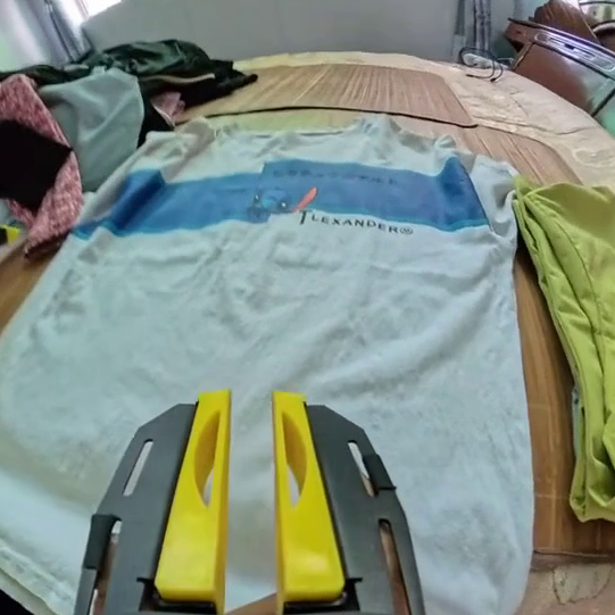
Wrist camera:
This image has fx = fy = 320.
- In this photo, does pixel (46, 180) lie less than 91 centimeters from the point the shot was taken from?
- Yes.
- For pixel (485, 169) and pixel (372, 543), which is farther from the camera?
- Pixel (485, 169).
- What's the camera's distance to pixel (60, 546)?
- 15.1 centimeters.
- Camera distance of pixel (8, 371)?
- 27.8 centimeters.
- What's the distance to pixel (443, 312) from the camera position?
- 29.7 centimeters.
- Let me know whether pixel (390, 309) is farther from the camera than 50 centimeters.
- No.
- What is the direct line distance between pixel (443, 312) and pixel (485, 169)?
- 34.1 centimeters.
